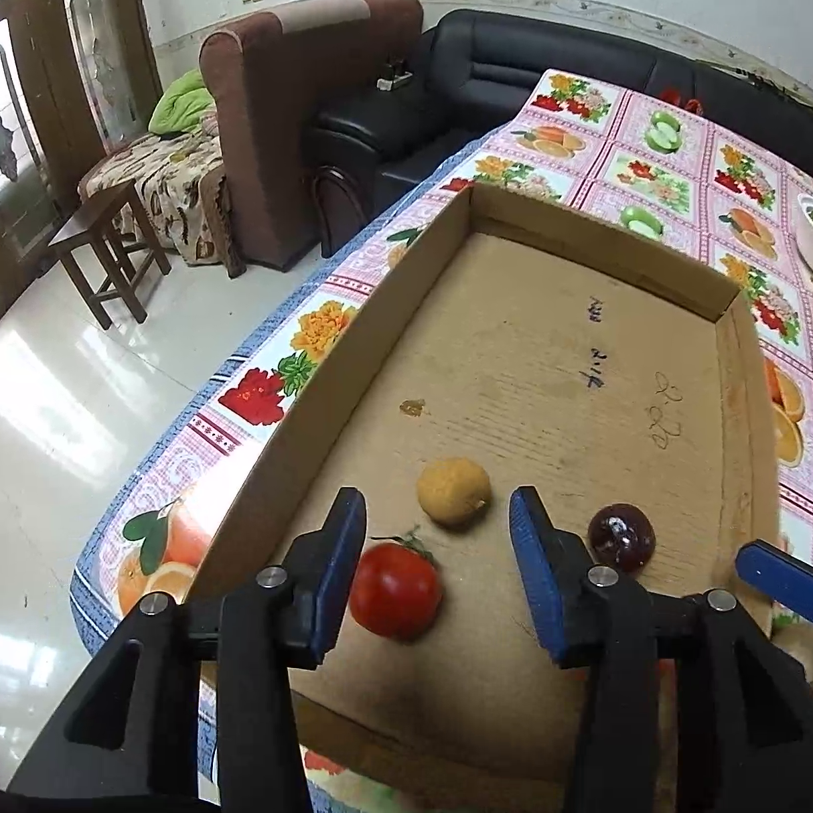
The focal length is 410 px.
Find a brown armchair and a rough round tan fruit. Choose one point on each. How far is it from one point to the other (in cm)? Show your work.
Brown armchair: at (268, 67), depth ≈ 81.8 cm
Rough round tan fruit: at (451, 488), depth ≈ 14.9 cm
Offset across the image ≈ 104.9 cm
Depth offset = 81.8 - 14.9 = 66.9 cm
Total distance = sqrt(offset across the image^2 + depth offset^2) = sqrt(104.9^2 + 66.9^2) = 124.4 cm
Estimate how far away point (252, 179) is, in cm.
108.4
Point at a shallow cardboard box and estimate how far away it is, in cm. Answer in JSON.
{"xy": [566, 352], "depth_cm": 21.7}
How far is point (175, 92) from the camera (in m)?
1.46
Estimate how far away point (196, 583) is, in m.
0.11
